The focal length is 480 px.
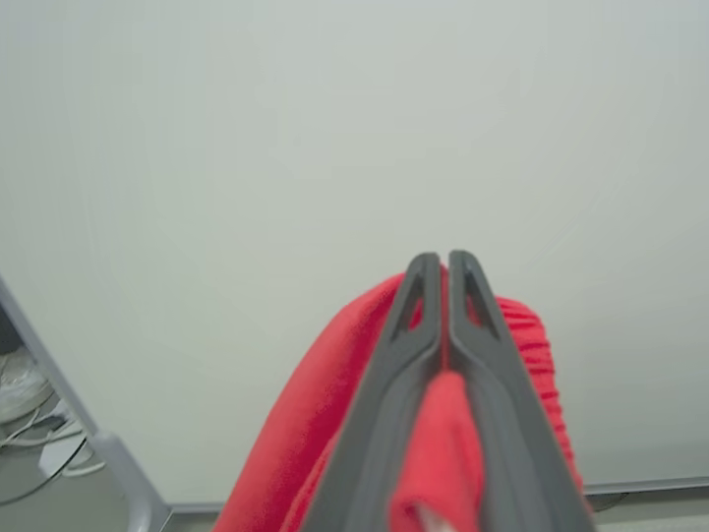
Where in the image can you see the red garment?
(290, 467)

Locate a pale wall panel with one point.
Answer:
(417, 92)

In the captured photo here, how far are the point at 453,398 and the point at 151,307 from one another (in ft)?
2.04

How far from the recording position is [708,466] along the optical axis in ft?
1.82

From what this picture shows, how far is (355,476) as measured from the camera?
0.206ft

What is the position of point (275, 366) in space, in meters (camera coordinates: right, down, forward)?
(-0.093, 0.124, 0.640)

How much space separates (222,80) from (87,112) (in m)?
0.15

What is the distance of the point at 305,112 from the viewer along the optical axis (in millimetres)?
468

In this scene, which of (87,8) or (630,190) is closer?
(630,190)

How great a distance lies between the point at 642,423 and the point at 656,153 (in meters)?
0.34

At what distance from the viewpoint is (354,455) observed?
65 millimetres

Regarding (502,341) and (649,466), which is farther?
(649,466)

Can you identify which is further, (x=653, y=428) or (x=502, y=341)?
(x=653, y=428)

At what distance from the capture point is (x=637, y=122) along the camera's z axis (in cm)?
38.5

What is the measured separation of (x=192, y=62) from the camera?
474 millimetres

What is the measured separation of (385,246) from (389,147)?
108mm

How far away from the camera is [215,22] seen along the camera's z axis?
17.69 inches

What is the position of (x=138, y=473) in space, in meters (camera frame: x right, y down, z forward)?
(-0.319, 0.313, 0.817)

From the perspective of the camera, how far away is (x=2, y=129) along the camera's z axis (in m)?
0.56
